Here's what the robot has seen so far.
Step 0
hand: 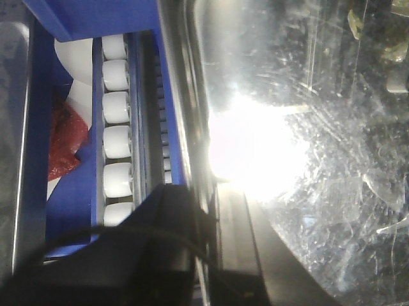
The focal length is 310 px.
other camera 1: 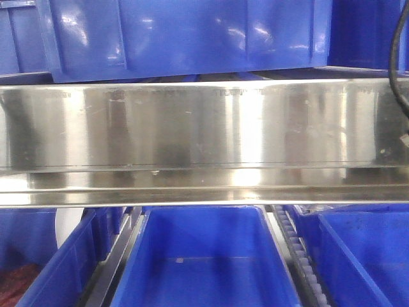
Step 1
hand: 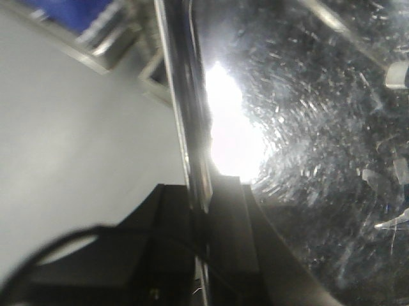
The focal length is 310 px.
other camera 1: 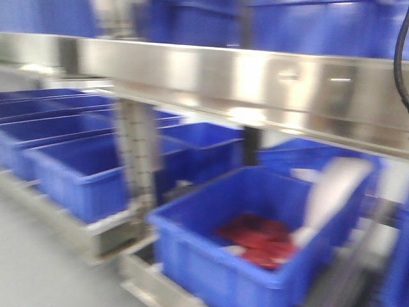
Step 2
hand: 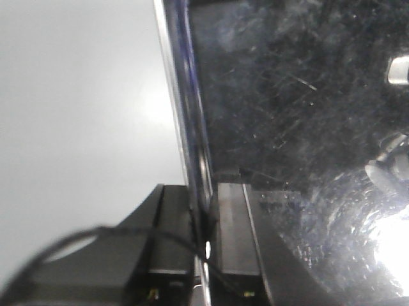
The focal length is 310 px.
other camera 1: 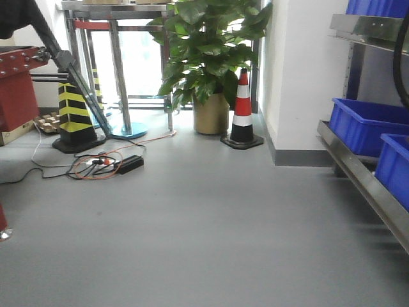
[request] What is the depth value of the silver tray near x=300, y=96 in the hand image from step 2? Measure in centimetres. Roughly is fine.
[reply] 17
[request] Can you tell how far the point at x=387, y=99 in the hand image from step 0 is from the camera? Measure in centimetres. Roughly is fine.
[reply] 17
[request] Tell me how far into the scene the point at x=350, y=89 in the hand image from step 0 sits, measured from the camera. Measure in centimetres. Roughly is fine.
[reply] 16
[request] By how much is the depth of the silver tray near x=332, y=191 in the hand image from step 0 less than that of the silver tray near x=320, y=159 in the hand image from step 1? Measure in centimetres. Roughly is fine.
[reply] 13
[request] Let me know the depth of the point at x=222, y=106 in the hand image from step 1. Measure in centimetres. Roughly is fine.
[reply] 29
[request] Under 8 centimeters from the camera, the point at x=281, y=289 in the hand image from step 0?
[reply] yes
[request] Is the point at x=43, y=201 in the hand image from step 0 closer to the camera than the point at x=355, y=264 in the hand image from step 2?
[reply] no
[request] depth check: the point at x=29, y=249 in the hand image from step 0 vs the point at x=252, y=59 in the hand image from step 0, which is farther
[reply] point at x=29, y=249 in the hand image from step 0
